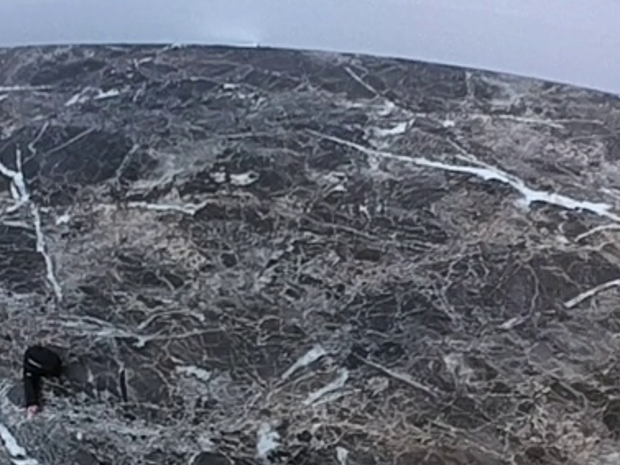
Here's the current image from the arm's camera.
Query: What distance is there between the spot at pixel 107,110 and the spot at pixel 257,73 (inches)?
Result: They're about 5 in apart.
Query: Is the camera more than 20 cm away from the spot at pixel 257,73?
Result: yes
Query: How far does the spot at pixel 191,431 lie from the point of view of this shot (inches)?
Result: I'd say 9 in.
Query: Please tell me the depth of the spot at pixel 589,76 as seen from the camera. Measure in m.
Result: Approximately 0.42 m.
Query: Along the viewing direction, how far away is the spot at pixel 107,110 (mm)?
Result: The depth is 391 mm.
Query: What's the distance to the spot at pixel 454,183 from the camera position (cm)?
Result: Roughly 33 cm.
